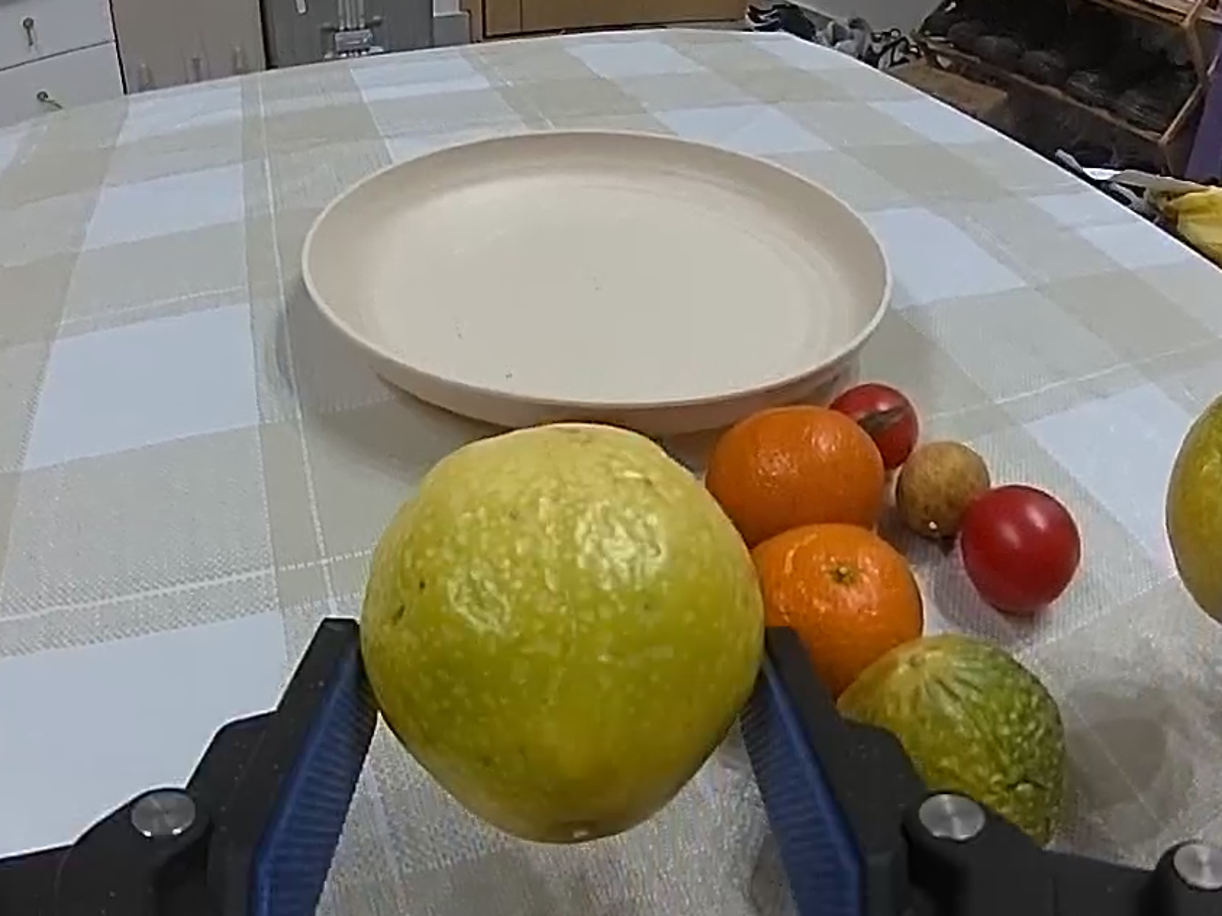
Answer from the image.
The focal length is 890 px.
Prompt: Of two statements, 'the orange at (834, 584) is left of the centre' and 'the orange at (834, 584) is right of the centre', which is true, the first or the second?
Response: the second

Prompt: A gripper starting at the camera moves straight at a fixed speed. Which of the orange at (834, 584) or the green-yellow fruit at (560, 603) takes more time to reach?
Response: the orange

Prompt: If you pull the orange at (834, 584) toward the centre of the photo, on which side of it are you, right or left?
Response: left

